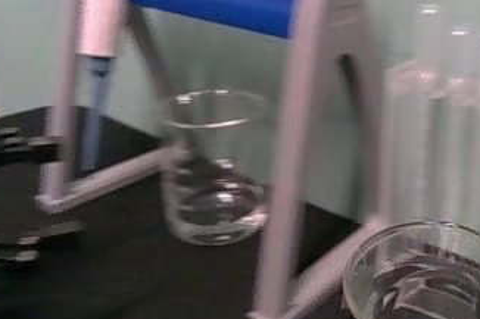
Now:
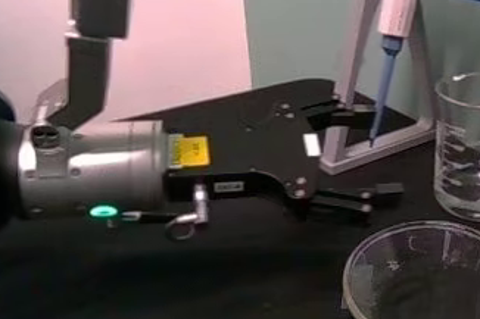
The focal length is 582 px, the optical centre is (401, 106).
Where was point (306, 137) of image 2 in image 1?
out of view
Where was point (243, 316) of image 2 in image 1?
out of view
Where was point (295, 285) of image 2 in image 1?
out of view
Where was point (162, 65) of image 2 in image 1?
out of view
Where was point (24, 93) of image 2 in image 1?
out of view
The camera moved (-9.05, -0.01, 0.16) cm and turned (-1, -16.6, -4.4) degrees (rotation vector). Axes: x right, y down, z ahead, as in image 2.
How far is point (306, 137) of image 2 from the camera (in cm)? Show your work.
In image 1: out of view, so can't triangulate
Depth by eye ≈ 38.7 cm
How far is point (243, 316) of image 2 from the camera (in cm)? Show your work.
In image 1: out of view, so can't triangulate
Depth by eye ≈ 41.4 cm
